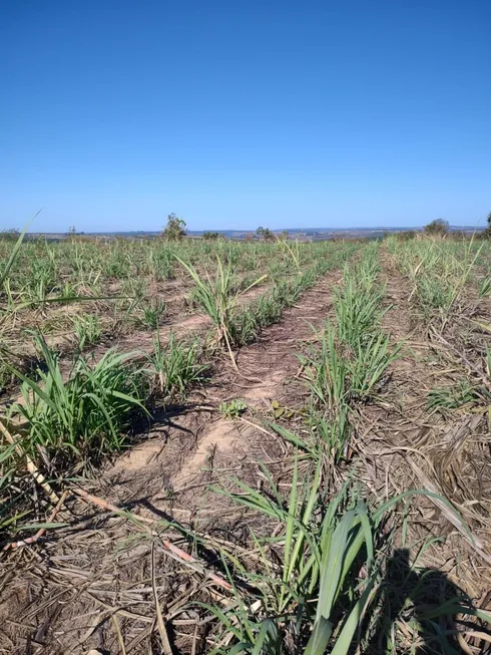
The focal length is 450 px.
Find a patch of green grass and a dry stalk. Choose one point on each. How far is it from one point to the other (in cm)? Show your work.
Patch of green grass: pixel (79, 404), depth ≈ 294.3 cm
Dry stalk: pixel (163, 542), depth ≈ 233.1 cm
Gap in the image plane ≈ 89.0 cm
Depth gap = 294.3 - 233.1 = 61.2 cm
Distance = sqrt(gap in the image plane^2 + depth gap^2) = sqrt(89.0^2 + 61.2^2) = 108.0 cm
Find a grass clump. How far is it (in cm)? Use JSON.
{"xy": [174, 366], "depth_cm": 383.6}
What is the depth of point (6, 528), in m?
2.415
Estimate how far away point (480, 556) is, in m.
2.275
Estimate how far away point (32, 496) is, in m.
2.583
